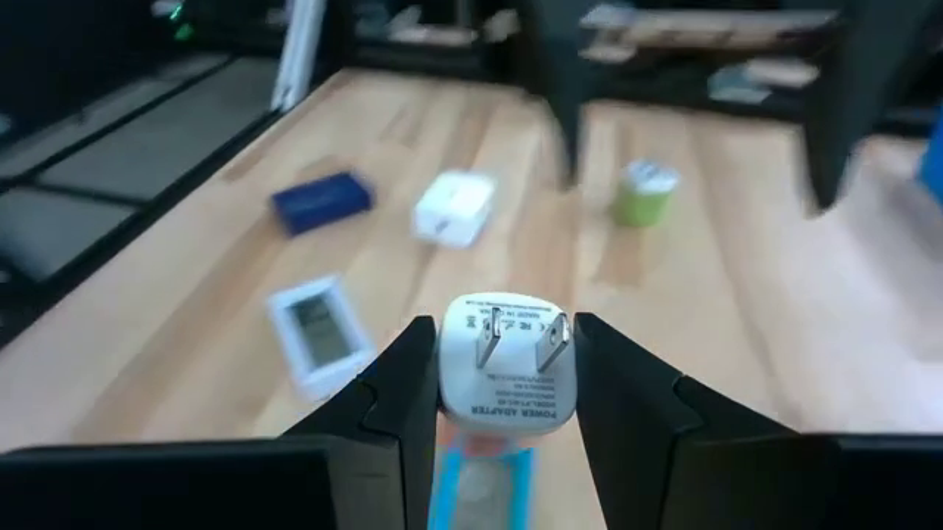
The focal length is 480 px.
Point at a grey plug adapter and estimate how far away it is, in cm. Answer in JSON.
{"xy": [506, 352], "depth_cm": 10.1}
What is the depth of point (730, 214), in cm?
35.0
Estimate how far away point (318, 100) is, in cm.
47.1
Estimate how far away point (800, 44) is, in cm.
17.3
